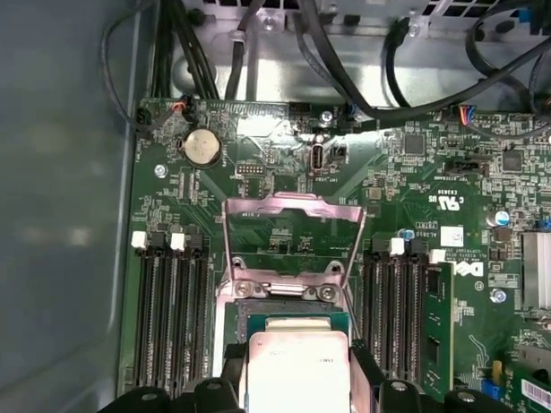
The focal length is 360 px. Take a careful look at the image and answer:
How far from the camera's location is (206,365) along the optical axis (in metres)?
0.193

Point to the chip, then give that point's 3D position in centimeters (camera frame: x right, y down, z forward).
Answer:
(297, 374), at (0.9, 7.0, 14.7)

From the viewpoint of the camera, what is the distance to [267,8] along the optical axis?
0.221 m

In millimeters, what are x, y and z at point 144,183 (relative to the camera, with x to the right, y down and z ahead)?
(-75, -13, 206)

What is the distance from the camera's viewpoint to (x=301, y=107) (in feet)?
0.679

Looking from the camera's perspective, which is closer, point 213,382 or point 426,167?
point 213,382

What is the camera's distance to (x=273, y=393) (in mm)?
146

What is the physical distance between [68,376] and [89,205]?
0.076 metres

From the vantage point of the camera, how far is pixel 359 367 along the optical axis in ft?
0.419

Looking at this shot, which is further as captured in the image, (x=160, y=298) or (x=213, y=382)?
(x=160, y=298)

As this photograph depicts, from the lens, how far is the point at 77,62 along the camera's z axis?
0.498ft

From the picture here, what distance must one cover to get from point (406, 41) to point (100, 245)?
219 millimetres

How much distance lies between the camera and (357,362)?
131 millimetres

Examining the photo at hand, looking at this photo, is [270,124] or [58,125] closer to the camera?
[58,125]

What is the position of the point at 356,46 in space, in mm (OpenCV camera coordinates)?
(52, -103, 228)

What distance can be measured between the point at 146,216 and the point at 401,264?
0.479ft

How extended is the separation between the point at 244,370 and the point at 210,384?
2.8 cm

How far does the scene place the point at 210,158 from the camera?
0.201m
